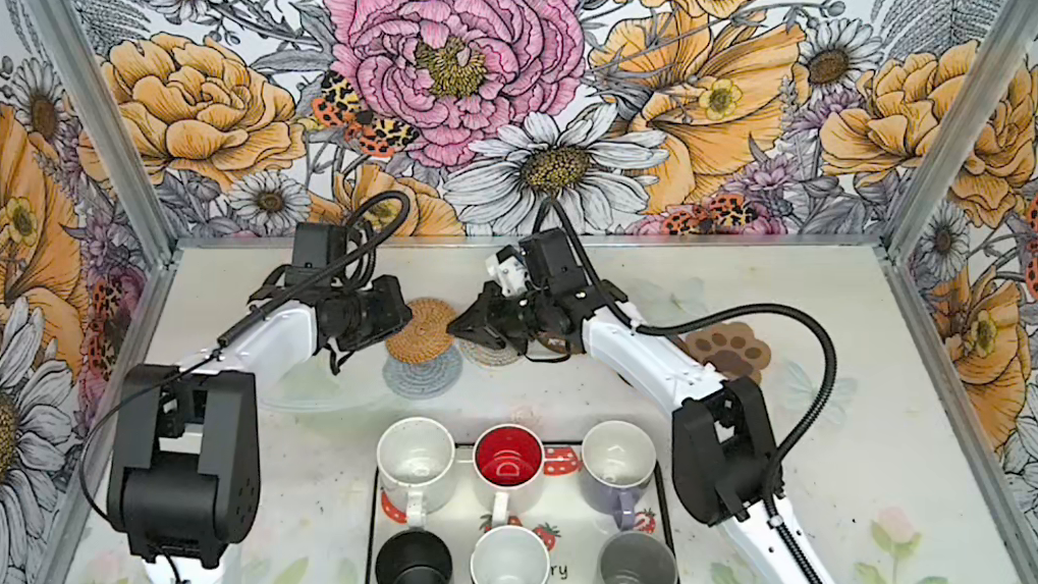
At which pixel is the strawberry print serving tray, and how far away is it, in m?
(556, 579), 0.892 m
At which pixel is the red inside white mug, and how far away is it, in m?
(508, 459), 0.965 m
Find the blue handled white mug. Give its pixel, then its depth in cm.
(509, 566), 85.9 cm
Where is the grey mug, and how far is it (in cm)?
(639, 572), 85.1 cm
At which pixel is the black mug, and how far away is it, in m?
(414, 575), 0.875 m
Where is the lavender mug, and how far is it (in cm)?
(617, 462), 96.9 cm
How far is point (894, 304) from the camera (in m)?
1.19
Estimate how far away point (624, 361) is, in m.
0.84
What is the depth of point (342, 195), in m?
1.23
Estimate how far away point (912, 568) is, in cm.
90.1
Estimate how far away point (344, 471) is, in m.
0.98
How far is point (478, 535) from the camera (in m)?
0.81
